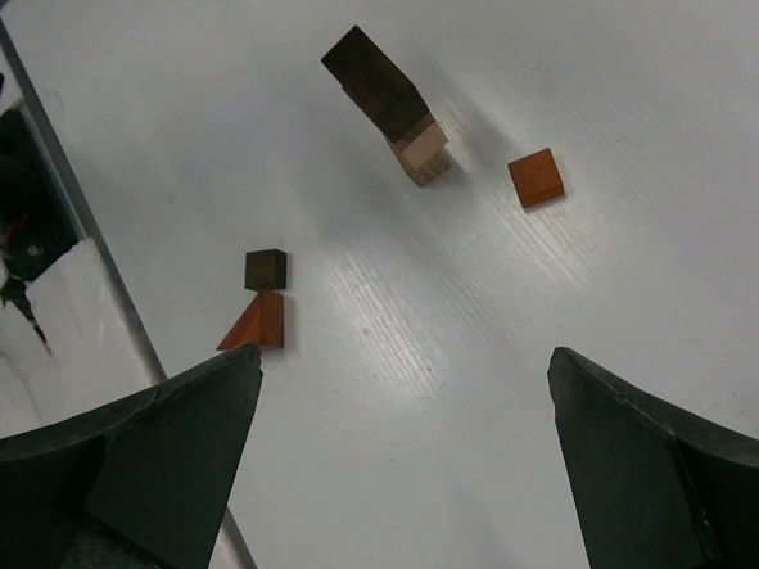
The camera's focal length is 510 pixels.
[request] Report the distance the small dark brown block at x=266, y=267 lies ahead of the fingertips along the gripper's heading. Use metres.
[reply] The forward offset of the small dark brown block at x=266, y=267 from the gripper's fingertips along the tool axis is 0.187 m.
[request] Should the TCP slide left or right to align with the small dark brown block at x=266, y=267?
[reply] Horizontally, the small dark brown block at x=266, y=267 is offset from the gripper to the left.
